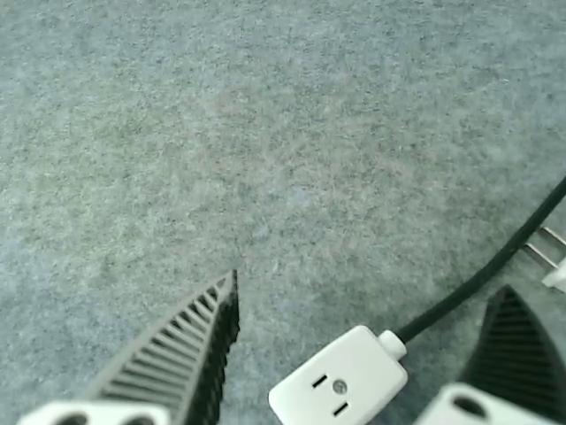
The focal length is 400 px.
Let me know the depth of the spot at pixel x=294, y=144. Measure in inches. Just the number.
9.1
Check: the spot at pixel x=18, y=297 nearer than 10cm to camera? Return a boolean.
False
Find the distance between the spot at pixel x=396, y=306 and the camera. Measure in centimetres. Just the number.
17.9
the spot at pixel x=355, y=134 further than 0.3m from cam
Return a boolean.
False
